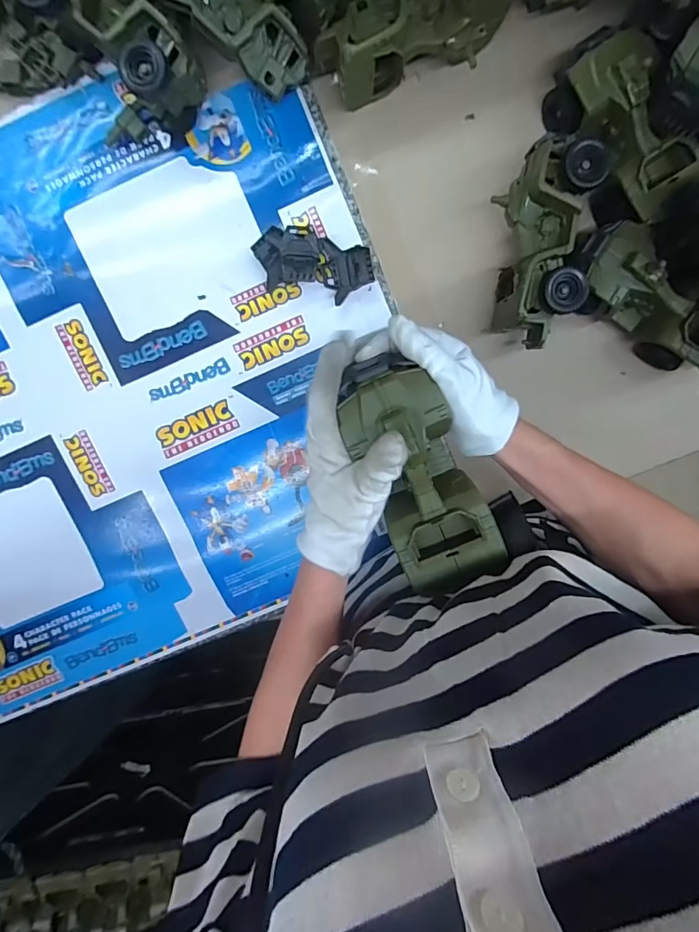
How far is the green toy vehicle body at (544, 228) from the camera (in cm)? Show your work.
Endpoints: (562, 136), (526, 347)
Actual size ≈ 22.3 cm
Apparent size = √((562 - 526)² + (347 - 136)²) = 214 px
Focal length ≈ 440 px
Depth = focal length × actual size / apparent size = 440 × 22.3 / 214 = 45.9 cm
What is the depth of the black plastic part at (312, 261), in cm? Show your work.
Endpoints: (250, 249), (374, 275)
Actual size ≈ 14.0 cm
Apparent size = √((374 - 250)² + (275 - 249)²) = 127 px
Depth = focal length × actual size / apparent size = 440 × 14.0 / 127 = 48.5 cm
